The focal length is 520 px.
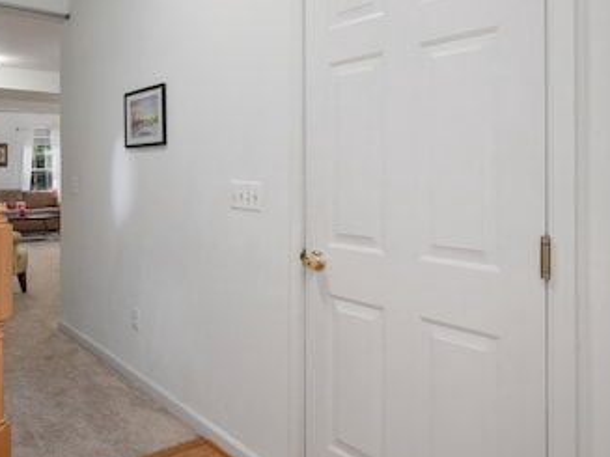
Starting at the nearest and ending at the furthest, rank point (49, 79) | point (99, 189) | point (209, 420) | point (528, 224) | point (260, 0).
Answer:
point (528, 224)
point (260, 0)
point (209, 420)
point (99, 189)
point (49, 79)

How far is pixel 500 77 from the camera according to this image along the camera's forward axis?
1.38 metres

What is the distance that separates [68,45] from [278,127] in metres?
2.36

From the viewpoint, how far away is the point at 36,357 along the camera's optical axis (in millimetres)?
3161

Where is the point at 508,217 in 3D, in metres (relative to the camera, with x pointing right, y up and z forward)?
(0.49, 0.04, 1.41)

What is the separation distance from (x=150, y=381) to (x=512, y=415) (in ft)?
6.35

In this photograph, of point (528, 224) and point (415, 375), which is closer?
point (528, 224)

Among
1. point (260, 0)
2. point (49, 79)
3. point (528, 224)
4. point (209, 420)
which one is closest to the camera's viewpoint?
point (528, 224)

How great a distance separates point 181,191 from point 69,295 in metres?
1.67

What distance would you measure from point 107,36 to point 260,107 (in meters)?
1.59

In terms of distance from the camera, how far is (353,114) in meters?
1.71

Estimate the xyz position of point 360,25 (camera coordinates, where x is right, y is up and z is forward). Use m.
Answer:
(0.17, 0.65, 1.65)

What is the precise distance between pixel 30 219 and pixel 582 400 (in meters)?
9.21

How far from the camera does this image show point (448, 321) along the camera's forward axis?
1.54 metres

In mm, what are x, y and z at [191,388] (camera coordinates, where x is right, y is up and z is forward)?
(-564, -768, 2515)

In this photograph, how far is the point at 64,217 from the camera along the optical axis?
355 centimetres

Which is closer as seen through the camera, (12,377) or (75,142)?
(12,377)

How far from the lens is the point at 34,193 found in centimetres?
942

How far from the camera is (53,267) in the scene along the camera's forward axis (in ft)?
20.6

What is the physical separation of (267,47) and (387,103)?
0.62m

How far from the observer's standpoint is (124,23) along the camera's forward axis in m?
2.82

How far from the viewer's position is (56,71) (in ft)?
22.1

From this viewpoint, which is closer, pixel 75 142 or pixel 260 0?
pixel 260 0
